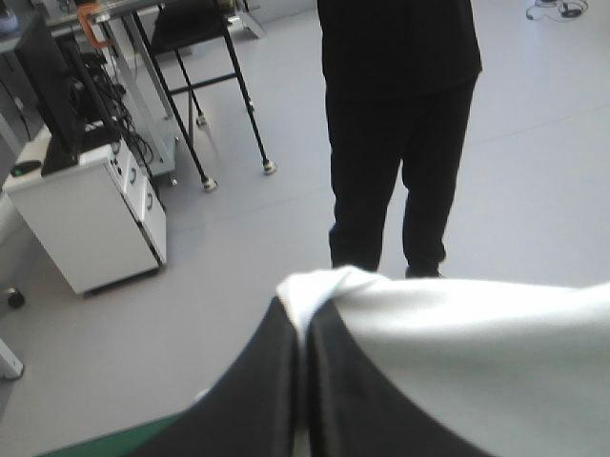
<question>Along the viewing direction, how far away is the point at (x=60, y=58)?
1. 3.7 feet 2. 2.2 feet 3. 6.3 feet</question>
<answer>3. 6.3 feet</answer>
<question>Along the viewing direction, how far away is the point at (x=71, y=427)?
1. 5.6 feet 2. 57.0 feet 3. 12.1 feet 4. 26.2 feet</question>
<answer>1. 5.6 feet</answer>
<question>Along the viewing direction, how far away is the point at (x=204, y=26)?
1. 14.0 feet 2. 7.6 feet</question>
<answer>2. 7.6 feet</answer>
